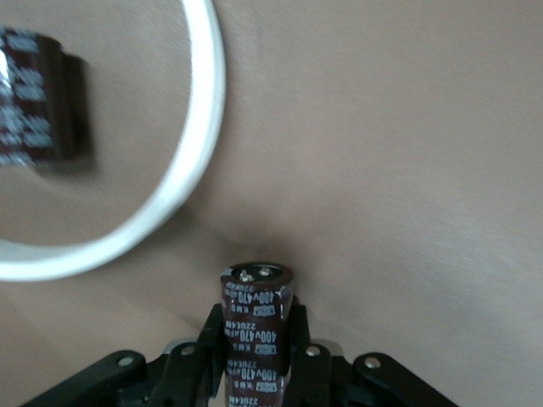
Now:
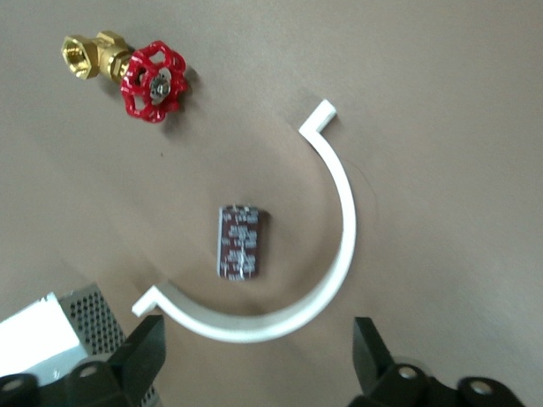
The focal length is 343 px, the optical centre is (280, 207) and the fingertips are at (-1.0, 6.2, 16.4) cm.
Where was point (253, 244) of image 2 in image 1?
[38, 95]
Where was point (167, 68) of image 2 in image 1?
out of view
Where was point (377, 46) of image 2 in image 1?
out of view
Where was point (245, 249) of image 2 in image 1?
[19, 102]
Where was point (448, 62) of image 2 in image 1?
out of view
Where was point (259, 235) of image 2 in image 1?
[57, 88]
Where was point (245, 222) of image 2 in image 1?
[8, 49]
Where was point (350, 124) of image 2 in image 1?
out of view
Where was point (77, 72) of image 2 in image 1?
out of view
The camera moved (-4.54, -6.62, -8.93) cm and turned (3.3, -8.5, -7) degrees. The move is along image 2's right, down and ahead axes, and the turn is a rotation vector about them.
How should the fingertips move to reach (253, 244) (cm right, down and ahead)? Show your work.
In image 1: (38, 95)
Lens distortion: small
Without the rotation = (38, 95) rotated by (-3.3, 8.5, 7) degrees = (123, 102)
Parallax in y = 102 - 244 = -142 px
Pixels from centre = 102 - 207 = -105 px
Depth = (focal length * move down - pixels from centre * move ahead) / parallax = (343 * (-6.62) - (-105) * (-8.93)) / (-142) = (-2270.66 - 937.65) / (-142) = -3208.31 / (-142) = 22.6 cm
Right of the camera = (x - centre x) * depth / focal length = (253 - 280) * 22.6 / 343 = -1.8 cm
Down from the camera = (y - centre y) * depth / focal length = (244 - 207) * 22.6 / 343 = 2.4 cm
From the fingertips = (right, down, depth) - fingertips = (-1.8, 2.4, 22.6) - (-1.0, 6.2, 16.4) = (-0.8, -3.8, 6.2) cm
Between the fingers? no
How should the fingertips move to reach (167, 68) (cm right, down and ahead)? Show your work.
In image 1: out of view, so can't triangulate
Depth by eye: about 21.4 cm
Right of the camera = (x - centre x) * depth / focal length = (167 - 280) * 21.4 / 343 = -7.1 cm
Down from the camera = (y - centre y) * depth / focal length = (68 - 207) * 21.4 / 343 = -8.7 cm
From the fingertips = (right, down, depth) - fingertips = (-7.1, -8.7, 21.4) - (-1.0, 6.2, 16.4) = (-6.1, -14.9, 5.0) cm
Between the fingers? no
